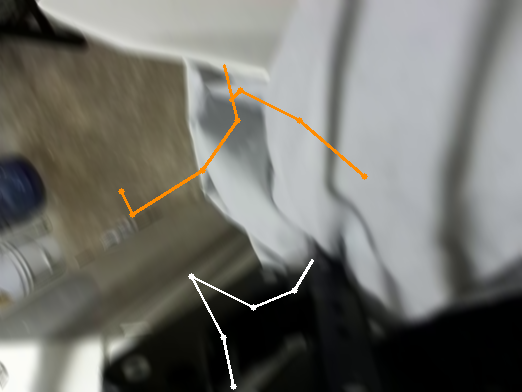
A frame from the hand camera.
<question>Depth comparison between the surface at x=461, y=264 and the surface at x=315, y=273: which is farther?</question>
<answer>I think the surface at x=315, y=273.</answer>
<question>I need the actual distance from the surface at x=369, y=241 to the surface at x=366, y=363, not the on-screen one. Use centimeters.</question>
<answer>That's roughly 4.3 cm.</answer>
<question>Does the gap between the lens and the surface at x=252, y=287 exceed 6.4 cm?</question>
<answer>Yes</answer>
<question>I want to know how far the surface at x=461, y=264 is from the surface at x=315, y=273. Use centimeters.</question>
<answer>Somewhere around 4.0 cm.</answer>
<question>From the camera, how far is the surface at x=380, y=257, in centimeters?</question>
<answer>Close to 11.0 cm.</answer>
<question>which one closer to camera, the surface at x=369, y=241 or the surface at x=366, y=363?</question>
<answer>The surface at x=366, y=363 is in front.</answer>
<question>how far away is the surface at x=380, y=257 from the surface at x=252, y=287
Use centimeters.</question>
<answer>Looks like 3.7 cm.</answer>
